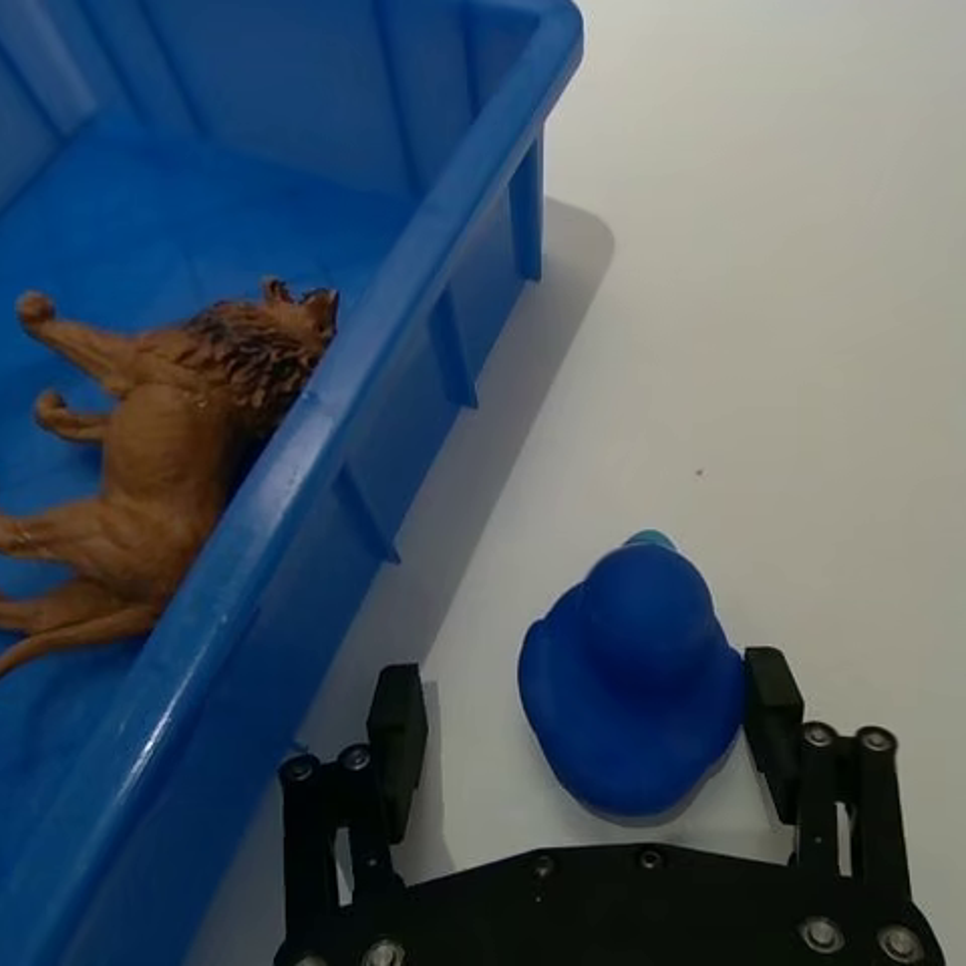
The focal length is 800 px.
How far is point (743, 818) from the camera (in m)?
0.17
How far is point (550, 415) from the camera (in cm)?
21.8
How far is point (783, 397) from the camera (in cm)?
22.2
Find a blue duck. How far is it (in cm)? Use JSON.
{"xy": [636, 634], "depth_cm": 14.9}
